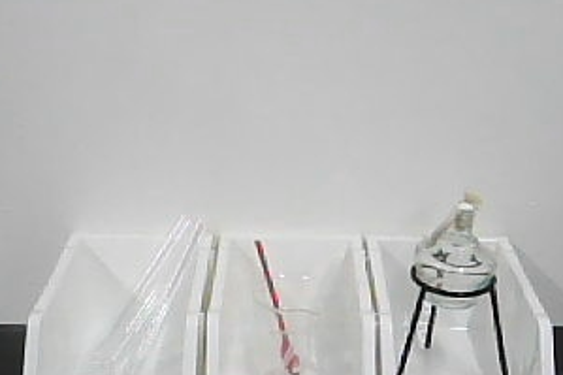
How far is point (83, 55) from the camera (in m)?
0.928
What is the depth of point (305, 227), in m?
1.008
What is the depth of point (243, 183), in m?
0.986
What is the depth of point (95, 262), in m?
1.010
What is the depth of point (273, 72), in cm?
93.8
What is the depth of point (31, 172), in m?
0.979
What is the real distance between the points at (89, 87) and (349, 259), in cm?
32.4
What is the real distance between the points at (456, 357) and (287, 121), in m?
0.309
